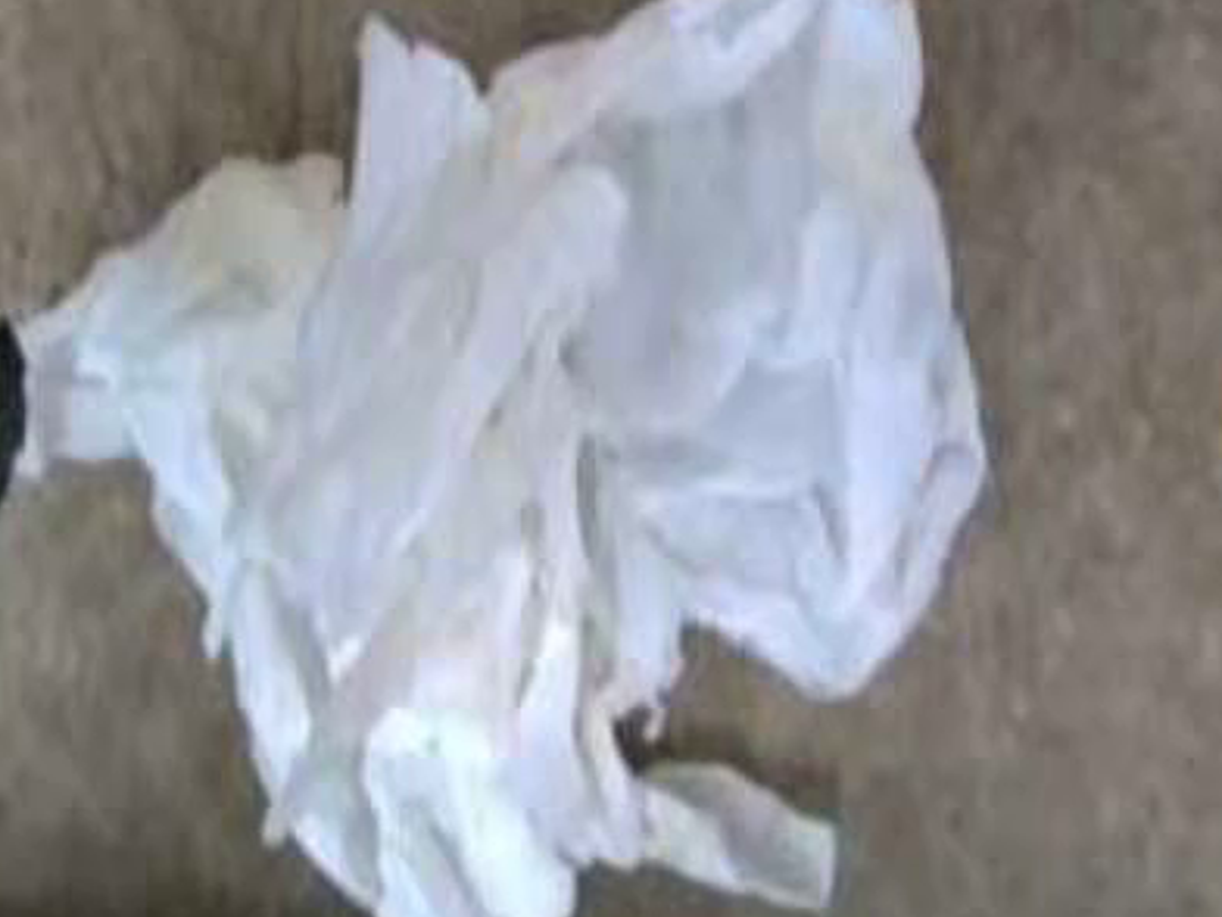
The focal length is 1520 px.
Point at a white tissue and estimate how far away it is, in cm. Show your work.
Position in the image: (609, 378)
Edges: (171, 550), (973, 394)
Span in the image = sqrt((973 - 171)^2 + (550 - 394)^2) = 817 px
Physical span ≈ 7.9 cm
Distance from the camera = focal length * physical span / span in the image = 1520 * 7.9 / 817 = 14.7 cm
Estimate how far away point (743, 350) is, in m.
0.136
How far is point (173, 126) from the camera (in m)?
0.152
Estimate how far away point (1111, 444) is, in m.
0.151
